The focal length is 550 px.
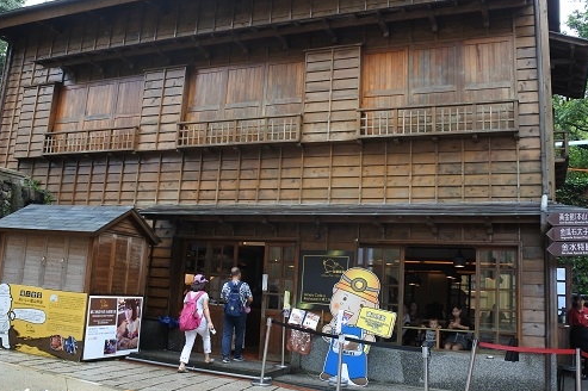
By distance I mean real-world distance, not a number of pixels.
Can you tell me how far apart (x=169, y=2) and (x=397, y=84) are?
6.57 meters

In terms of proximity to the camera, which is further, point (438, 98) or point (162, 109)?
point (162, 109)

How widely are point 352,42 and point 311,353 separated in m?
6.82

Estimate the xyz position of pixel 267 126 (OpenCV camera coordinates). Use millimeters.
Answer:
(-608, -1585, 12657)

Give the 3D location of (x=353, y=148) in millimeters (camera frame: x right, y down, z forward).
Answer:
(1286, -1022, 11947)

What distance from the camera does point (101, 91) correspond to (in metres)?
15.2

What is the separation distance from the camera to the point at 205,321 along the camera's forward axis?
1075 centimetres

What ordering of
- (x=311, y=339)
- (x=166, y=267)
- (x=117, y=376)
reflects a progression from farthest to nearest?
(x=166, y=267), (x=311, y=339), (x=117, y=376)

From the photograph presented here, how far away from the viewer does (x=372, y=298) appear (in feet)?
35.6

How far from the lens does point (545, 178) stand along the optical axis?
10.2 meters

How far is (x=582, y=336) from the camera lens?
12297 millimetres

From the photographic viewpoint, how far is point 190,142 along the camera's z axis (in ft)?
44.0

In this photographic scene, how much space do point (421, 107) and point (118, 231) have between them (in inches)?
267

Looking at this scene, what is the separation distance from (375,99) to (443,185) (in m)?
2.46

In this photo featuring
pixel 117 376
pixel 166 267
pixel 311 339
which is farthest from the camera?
pixel 166 267

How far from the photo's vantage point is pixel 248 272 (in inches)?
582

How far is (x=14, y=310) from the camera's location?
1132cm

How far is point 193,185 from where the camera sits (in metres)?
13.3

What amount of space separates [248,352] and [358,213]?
179 inches

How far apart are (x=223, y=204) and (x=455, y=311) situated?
5540 mm

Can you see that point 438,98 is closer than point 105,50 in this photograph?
Yes

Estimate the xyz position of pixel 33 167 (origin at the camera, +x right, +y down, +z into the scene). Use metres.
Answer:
(-7.47, -0.80, 15.52)

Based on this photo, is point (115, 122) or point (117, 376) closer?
point (117, 376)
